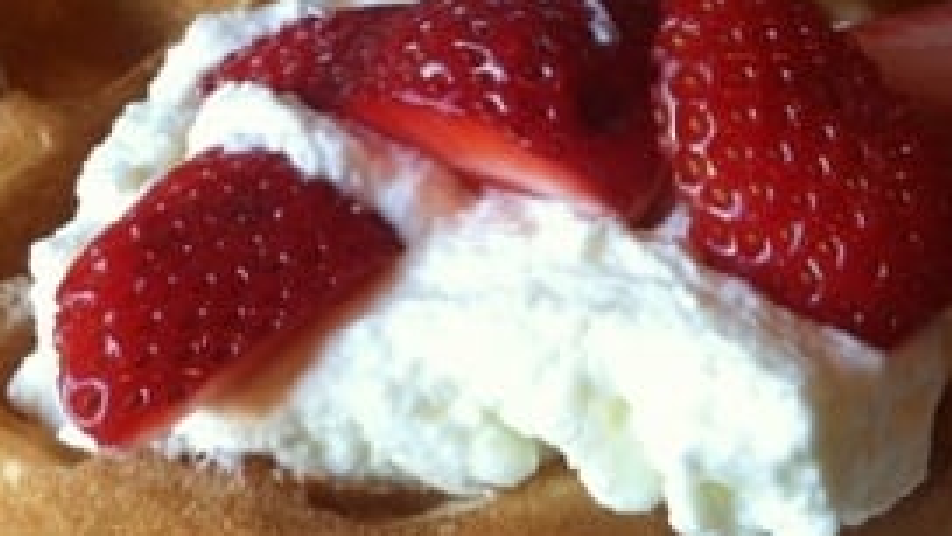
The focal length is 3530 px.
Please tell me the depth of the dollop of whipped cream as seen from the camera.
Answer: 32.1 centimeters
Tell me if the red strawberry seen at (806, 159) is nearer to the camera than 24 centimeters. (yes/no)
Answer: no
Checking: how far is the red strawberry seen at (806, 159) from the dollop of whipped cream seen at (519, 299)?
Answer: 2.9 centimeters
From the viewpoint of this shot, is the spot at pixel (358, 71) under 53 centimeters away? (yes/no)
Answer: yes
Find the distance between the spot at pixel (316, 257) and the camera.
Answer: 32.3 centimeters
Tell me how far into the scene the spot at pixel (351, 534) sits, measured from the camera.
Answer: 33.1 centimeters
Could you estimate how far the spot at pixel (586, 355) is from the camera?
Answer: 31.8 centimeters
